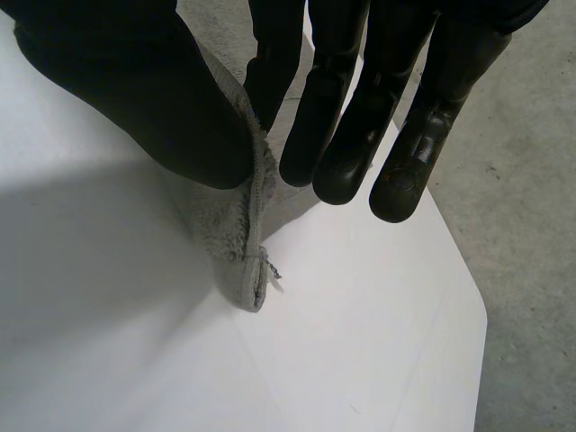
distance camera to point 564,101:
52.2 cm
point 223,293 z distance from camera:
20.6 cm
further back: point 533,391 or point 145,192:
point 533,391
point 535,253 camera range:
59.1 cm
